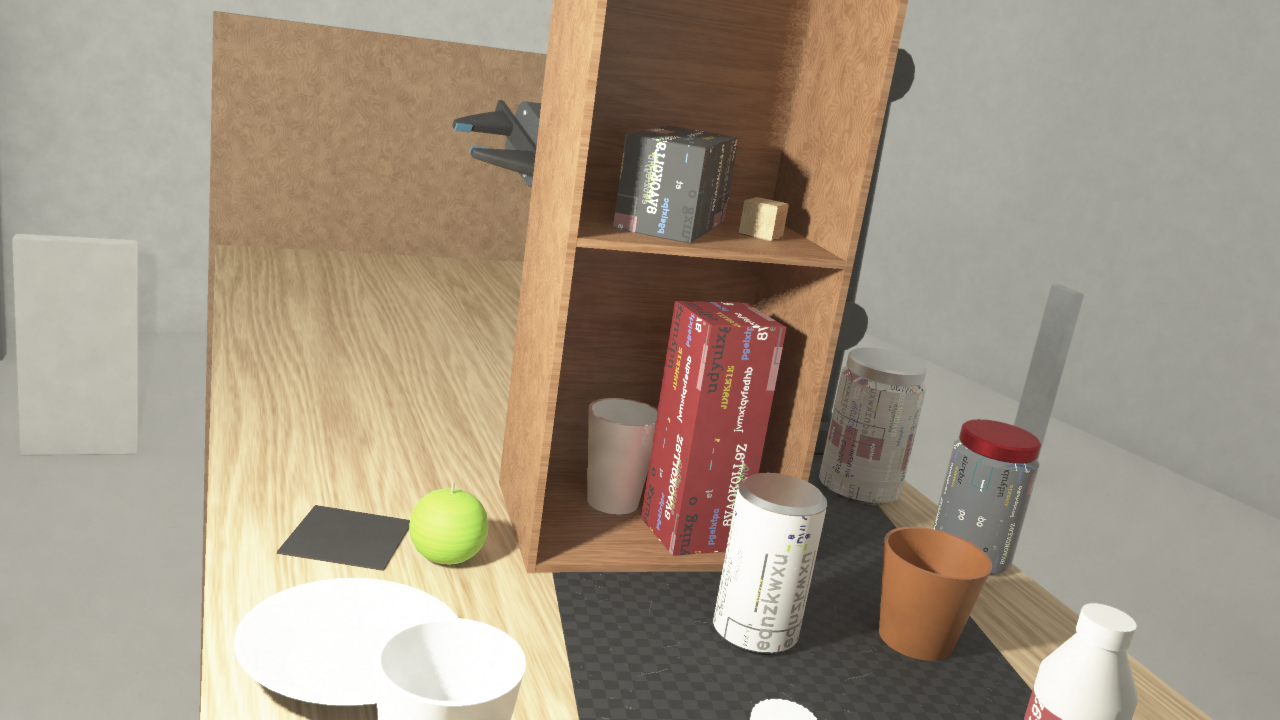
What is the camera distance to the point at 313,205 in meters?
1.72

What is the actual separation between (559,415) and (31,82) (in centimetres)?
329.1

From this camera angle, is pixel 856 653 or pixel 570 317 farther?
pixel 570 317

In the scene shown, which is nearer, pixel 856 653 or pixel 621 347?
pixel 856 653

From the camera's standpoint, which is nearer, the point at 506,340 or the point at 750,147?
the point at 750,147

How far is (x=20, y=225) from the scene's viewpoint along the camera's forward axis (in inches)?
142.70

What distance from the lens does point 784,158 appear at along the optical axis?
3.174 feet

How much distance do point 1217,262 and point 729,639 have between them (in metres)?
3.80

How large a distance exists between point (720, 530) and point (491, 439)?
0.30 metres

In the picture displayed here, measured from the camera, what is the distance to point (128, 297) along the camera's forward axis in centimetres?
286.8

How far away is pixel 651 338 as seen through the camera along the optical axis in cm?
100.3

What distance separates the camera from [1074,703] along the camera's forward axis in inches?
24.23

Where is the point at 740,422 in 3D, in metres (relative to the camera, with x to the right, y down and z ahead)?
(0.084, 0.052, 0.890)

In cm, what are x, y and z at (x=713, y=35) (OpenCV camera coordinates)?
(6.3, -28.0, 92.3)

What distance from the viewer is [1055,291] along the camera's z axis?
3706 mm

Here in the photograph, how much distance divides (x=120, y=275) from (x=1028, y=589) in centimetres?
259.0

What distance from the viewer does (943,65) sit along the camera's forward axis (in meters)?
4.97

